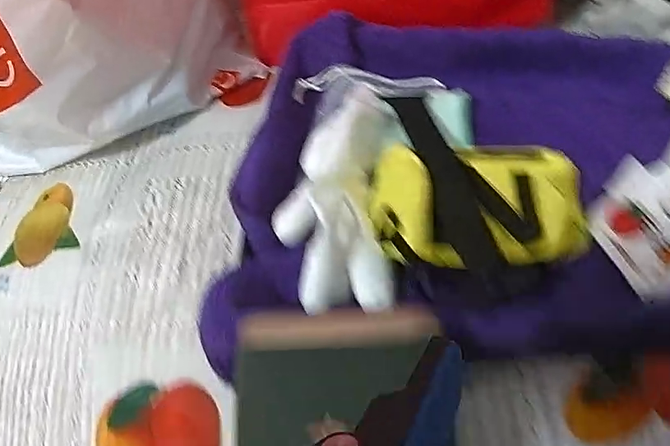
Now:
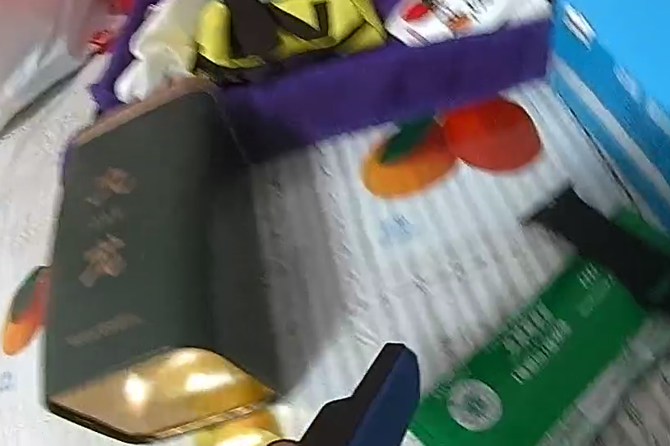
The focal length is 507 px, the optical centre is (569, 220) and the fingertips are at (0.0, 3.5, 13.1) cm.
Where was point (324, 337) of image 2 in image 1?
out of view
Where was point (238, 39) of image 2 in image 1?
[442, 222]
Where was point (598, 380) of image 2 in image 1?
out of view
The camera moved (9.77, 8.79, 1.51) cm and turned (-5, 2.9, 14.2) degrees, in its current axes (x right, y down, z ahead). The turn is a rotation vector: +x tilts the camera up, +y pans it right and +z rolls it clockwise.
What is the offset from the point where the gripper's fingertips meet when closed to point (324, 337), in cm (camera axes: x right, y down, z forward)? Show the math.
In image 1: out of view, so can't triangulate
Estimated depth: about 17.0 cm
Right of the camera: about -9.2 cm
Down from the camera: about 4.4 cm
From the fingertips = (right, down, depth) - fingertips = (-9.2, 4.4, 17.0) - (0.0, 3.5, 13.1) = (-9.2, 0.9, 3.9) cm
Would the fingertips close on that exact spot? no
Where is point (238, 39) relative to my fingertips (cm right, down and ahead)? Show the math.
In image 1: (442, 222)
Lens distortion: too large to triangulate
Estimated depth: about 20.3 cm
Right of the camera: about -16.6 cm
Down from the camera: about -9.2 cm
From the fingertips = (right, down, depth) - fingertips = (-16.6, -9.2, 20.3) - (0.0, 3.5, 13.1) = (-16.6, -12.7, 7.2) cm
Would the fingertips close on that exact spot? no
